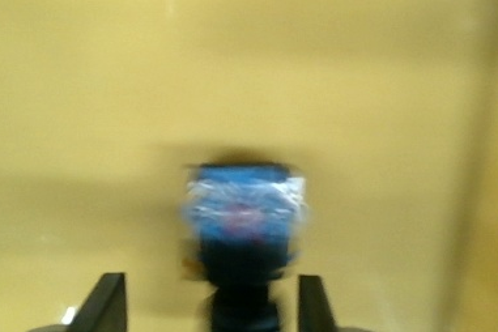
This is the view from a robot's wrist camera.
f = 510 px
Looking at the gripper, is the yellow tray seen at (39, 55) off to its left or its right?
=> left
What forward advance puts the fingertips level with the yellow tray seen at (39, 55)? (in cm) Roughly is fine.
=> around 2 centimetres
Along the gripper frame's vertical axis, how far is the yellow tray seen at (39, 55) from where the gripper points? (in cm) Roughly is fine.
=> 8 centimetres up
